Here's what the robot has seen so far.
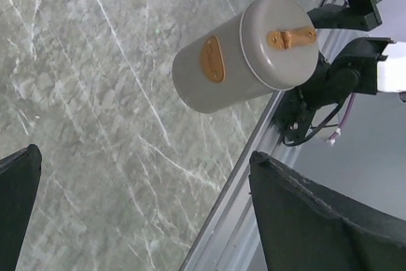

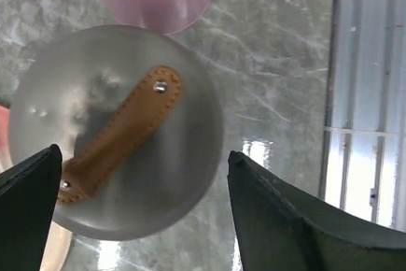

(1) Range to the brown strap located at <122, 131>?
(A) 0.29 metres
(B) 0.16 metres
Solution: B
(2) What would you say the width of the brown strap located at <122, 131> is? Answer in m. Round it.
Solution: 0.02 metres
